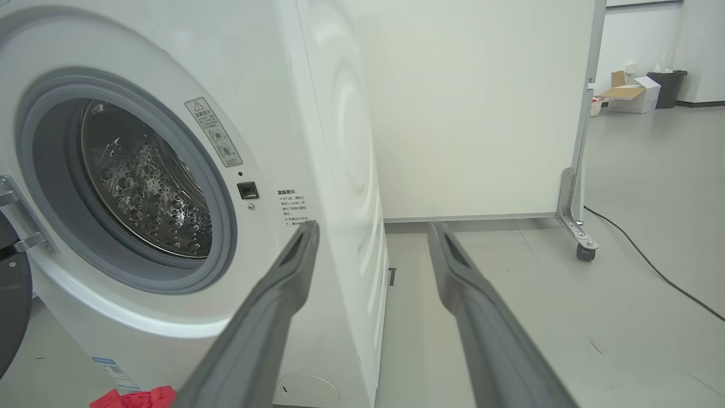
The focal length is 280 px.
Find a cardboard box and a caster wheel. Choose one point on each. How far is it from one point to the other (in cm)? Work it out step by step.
Cardboard box: pixel (632, 98), depth ≈ 228.5 cm
Caster wheel: pixel (585, 254), depth ≈ 75.6 cm
Gap across the image ≈ 212.6 cm
Depth gap = 228.5 - 75.6 = 152.9 cm
Total distance = sqrt(gap across the image^2 + depth gap^2) = sqrt(212.6^2 + 152.9^2) = 261.9 cm
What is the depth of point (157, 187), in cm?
66.4
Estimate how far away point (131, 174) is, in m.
0.611
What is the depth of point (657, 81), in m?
2.302
